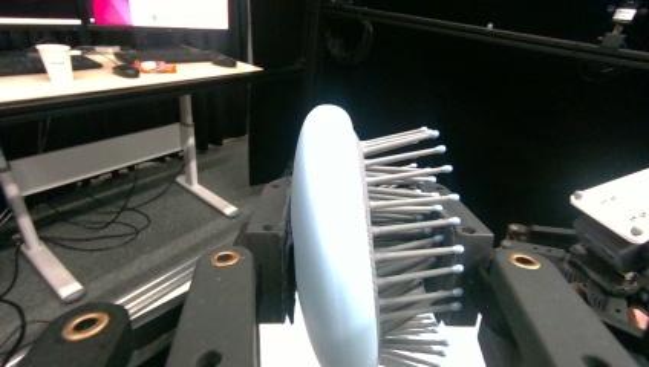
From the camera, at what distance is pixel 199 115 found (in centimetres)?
212.7

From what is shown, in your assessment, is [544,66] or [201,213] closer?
[544,66]

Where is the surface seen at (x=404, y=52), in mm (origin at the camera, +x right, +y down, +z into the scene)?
(304, -496, 1255)

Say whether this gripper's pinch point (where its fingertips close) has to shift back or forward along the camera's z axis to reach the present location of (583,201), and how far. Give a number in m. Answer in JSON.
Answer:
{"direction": "forward", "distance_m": 0.137}

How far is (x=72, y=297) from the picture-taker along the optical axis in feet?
3.85

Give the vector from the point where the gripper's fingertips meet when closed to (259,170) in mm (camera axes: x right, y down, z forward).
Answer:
(-343, -75, 1589)

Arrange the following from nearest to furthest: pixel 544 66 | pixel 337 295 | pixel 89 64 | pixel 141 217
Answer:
1. pixel 337 295
2. pixel 544 66
3. pixel 89 64
4. pixel 141 217

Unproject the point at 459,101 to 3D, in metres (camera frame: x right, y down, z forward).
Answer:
(0.488, -0.296, 1.196)

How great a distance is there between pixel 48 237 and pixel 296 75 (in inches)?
50.32

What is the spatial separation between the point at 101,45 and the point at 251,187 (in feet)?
3.18

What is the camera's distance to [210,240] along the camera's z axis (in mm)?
1526

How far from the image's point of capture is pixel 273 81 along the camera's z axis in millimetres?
1476

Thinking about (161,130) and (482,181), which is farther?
(161,130)

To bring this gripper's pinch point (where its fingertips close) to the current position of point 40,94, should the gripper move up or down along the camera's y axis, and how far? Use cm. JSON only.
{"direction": "up", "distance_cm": 23.4}

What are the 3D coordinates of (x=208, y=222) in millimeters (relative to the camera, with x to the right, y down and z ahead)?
(-571, 192, 1639)

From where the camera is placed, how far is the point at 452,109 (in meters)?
1.22

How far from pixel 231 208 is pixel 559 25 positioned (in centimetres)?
150.1

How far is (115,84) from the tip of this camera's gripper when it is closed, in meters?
1.12

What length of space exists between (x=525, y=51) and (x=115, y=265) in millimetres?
1682

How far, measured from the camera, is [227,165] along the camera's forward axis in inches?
84.08

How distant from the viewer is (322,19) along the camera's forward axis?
4.340 ft

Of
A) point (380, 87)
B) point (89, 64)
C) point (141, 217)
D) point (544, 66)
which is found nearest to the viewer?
point (544, 66)

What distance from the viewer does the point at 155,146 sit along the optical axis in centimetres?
162.8

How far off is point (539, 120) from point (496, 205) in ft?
1.14

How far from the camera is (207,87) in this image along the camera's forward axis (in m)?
1.12

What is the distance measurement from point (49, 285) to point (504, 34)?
1.80m

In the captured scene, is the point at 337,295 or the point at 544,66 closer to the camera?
the point at 337,295
